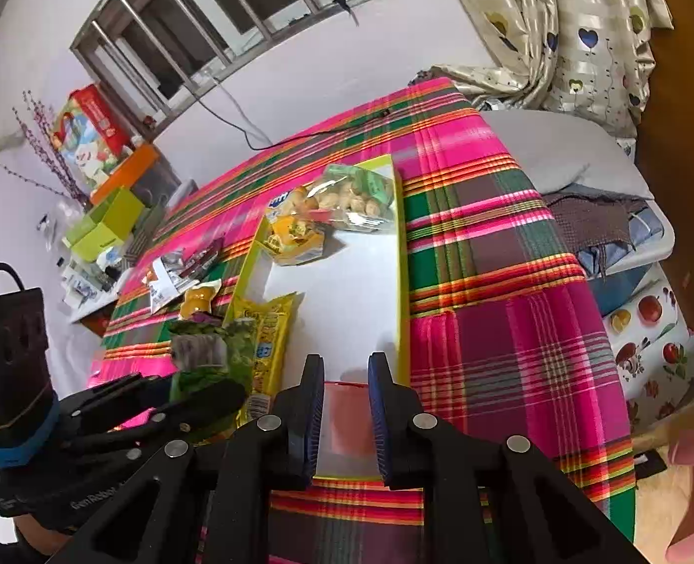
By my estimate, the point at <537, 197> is 8 inches from the camera.
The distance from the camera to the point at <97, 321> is 40 inches.
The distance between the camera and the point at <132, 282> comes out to 22 inches.
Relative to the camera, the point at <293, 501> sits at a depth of 6 inches.
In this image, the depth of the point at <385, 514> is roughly 5 inches.
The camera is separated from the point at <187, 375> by 6 inches.
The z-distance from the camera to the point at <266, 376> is 8 inches.
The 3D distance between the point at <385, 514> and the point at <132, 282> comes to 27 inches.
